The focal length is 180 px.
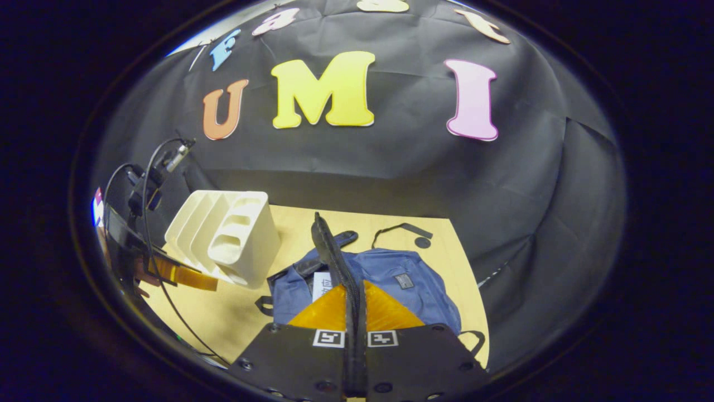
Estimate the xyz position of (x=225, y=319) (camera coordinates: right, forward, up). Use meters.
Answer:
(-0.347, 0.322, -0.307)

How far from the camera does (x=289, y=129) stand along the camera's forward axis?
0.563m

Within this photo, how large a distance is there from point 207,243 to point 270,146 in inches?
18.57

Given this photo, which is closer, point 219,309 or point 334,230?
point 219,309

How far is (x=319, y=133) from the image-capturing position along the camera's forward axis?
551mm

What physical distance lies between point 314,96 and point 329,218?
0.512 metres

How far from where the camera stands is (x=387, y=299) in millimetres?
108

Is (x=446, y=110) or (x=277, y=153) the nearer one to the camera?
(x=446, y=110)

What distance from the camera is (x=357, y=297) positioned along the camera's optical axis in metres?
0.115

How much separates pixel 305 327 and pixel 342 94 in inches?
24.29

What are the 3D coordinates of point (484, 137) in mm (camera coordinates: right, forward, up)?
(395, 402, 279)

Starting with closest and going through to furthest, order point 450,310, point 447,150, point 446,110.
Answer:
point 450,310, point 446,110, point 447,150

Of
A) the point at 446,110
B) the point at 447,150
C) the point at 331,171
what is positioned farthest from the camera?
the point at 331,171

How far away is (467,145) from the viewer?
44.6 centimetres

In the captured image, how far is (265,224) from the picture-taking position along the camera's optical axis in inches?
18.65

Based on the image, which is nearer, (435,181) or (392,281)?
(392,281)

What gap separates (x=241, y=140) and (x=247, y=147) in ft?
0.160

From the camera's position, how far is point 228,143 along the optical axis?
1.999 feet

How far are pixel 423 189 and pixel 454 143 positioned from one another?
0.696 ft

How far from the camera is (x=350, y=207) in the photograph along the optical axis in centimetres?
72.8

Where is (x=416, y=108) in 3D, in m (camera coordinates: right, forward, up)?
(0.180, 0.421, 0.361)

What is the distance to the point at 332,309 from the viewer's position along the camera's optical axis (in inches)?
3.81

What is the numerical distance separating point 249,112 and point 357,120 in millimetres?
457
